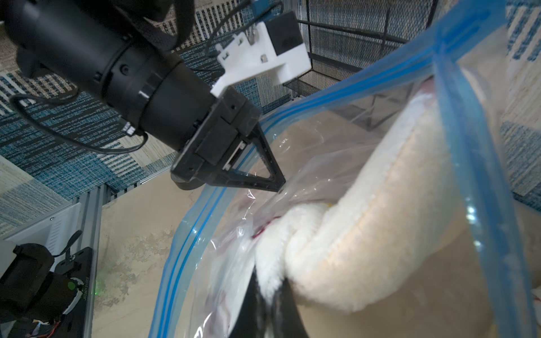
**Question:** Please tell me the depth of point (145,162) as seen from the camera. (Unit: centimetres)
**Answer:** Around 62.7 cm

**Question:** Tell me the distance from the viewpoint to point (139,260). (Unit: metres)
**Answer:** Around 0.399 m

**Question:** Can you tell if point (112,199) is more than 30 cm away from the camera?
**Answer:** Yep

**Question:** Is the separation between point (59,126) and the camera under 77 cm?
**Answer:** Yep

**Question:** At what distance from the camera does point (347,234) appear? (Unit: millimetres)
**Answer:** Around 78 mm

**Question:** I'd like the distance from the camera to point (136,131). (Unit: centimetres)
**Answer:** Around 14.1 cm

